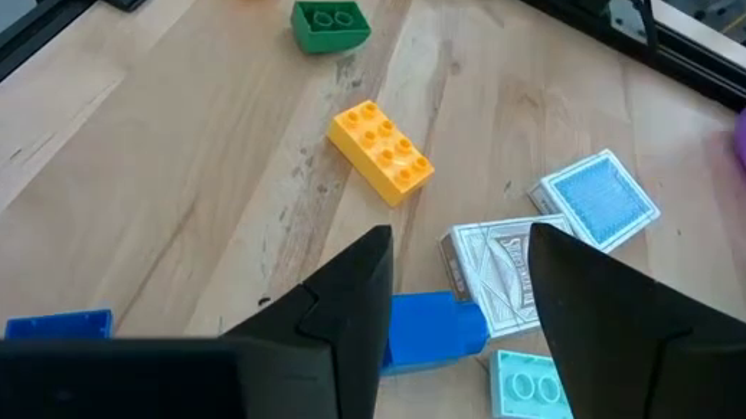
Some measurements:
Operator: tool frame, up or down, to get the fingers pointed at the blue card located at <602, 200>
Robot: down
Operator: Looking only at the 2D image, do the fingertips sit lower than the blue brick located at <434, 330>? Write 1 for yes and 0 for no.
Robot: 0
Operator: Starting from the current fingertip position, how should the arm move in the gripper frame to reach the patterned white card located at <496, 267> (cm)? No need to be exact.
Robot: right by 4 centimetres, then down by 10 centimetres, then forward by 13 centimetres
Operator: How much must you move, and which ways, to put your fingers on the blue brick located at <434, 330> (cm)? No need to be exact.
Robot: left by 0 centimetres, then down by 10 centimetres, then forward by 8 centimetres
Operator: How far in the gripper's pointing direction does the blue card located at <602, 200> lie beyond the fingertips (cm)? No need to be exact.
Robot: 21 centimetres
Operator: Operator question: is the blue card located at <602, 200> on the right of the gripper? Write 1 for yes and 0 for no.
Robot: 1
